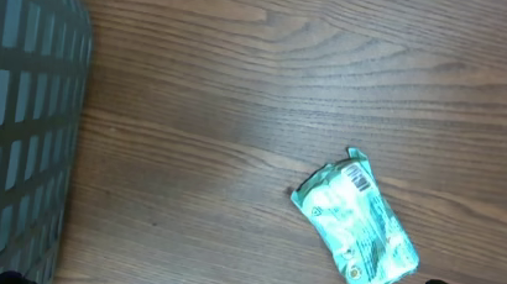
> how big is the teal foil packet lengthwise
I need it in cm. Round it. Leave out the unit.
12
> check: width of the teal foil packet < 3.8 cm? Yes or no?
No
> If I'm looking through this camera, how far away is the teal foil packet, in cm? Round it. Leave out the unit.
36
